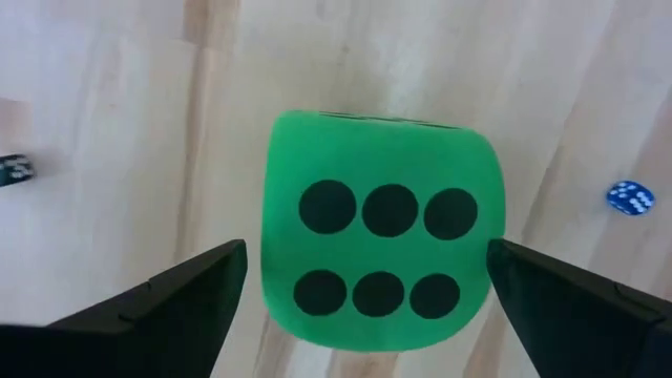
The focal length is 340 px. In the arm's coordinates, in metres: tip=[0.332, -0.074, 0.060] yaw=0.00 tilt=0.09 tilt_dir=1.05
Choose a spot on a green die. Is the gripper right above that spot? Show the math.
Green die: at (383, 197)
Spot straight below the gripper: (370, 251)
Error right in the image ~ 0.003 m
Error up in the image ~ 0.019 m
Image right, in the arm's axes = (cos(yaw), sin(yaw)) = (cos(0.00), sin(0.00)) = (1.000, 0.000)
Image up, in the arm's axes = (-sin(yaw), cos(yaw)) = (0.000, 1.000)
Move = error right * image right + error up * image up = 0.003 * (1.000, 0.000) + 0.019 * (0.000, 1.000) = (0.003, 0.019) m
Target = tip + move = (0.332, -0.074) + (0.003, 0.019) = (0.335, -0.055) m
Distance to move = sqrt(0.003**2 + 0.019**2) = 0.019 m
Lined up (within 0.02 m)? 0.019 < 0.02, so yes
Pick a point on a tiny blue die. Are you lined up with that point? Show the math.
Tiny blue die: at (631, 198)
Spot straight below the gripper: (370, 251)
Error right in the image ~ 0.149 m
Error up in the image ~ -0.005 m (measured parallel to the ground, though from here the point appears above the landing spot)
Image right, in the arm's axes = (cos(yaw), sin(yaw)) = (cos(0.00), sin(0.00)) = (1.000, 0.000)
Image up, in the arm's axes = (-sin(yaw), cos(yaw)) = (0.000, 1.000)
Move = error right * image right + error up * image up = 0.149 * (1.000, 0.000) + (-0.005) * (0.000, 1.000) = (0.149, -0.005) m
Target = tip + move = (0.332, -0.074) + (0.149, -0.005) = (0.481, -0.079) m
Distance to move = sqrt(0.149**2 + (-0.005)**2) = 0.149 m
Lined up (within 0.02 m)? 0.149 >= 0.02, so no
